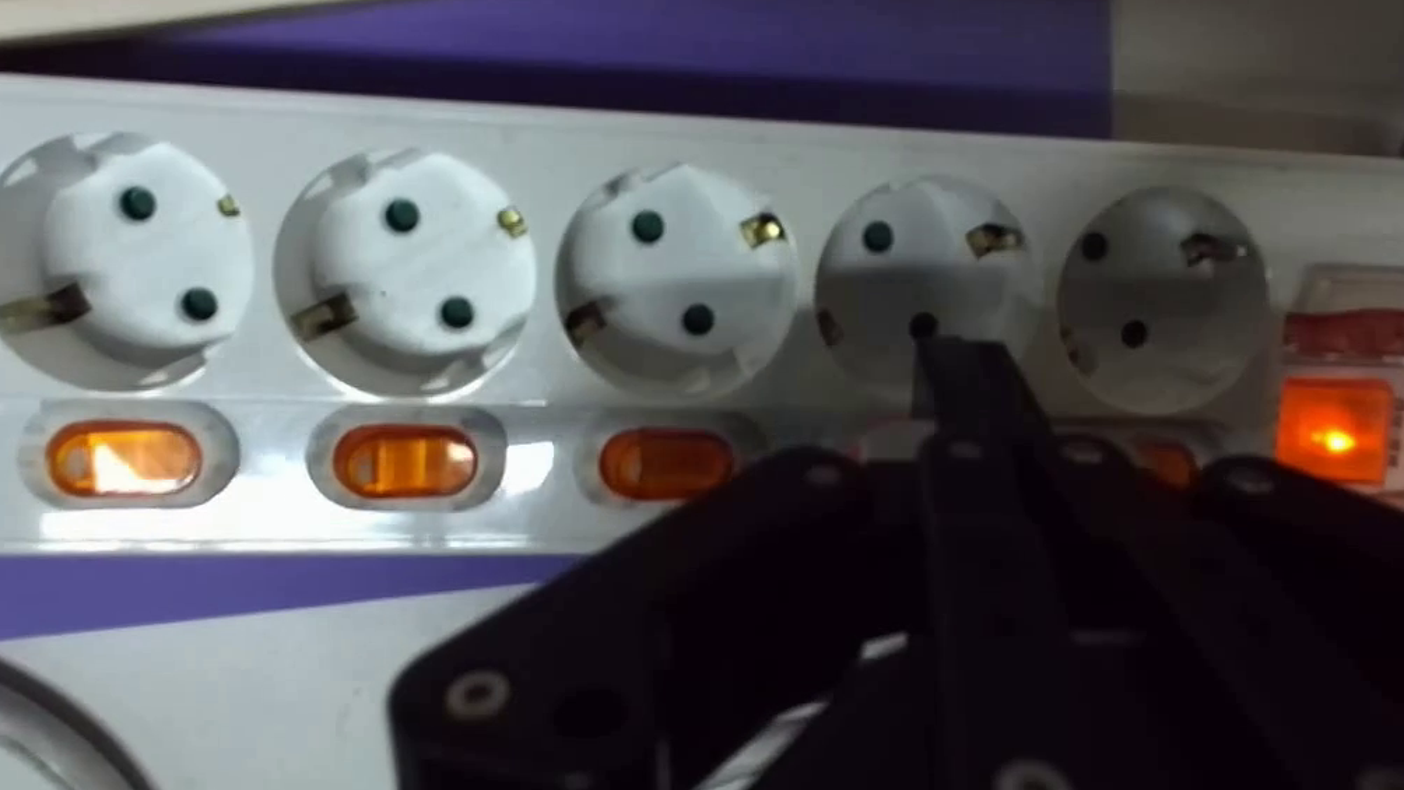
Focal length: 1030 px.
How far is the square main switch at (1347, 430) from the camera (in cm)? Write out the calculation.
Physical size ≈ 2.3 cm
Edge pixels: (1276, 423), (1397, 435)
Size in the image = √((1397 − 1276)² + (435 − 423)²) = 122 px
Depth = focal length × physical size / size in the image = 1030 × 2.3 / 122 = 19.4 cm
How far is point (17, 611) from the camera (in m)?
0.194
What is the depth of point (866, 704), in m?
0.088
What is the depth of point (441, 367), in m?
0.172
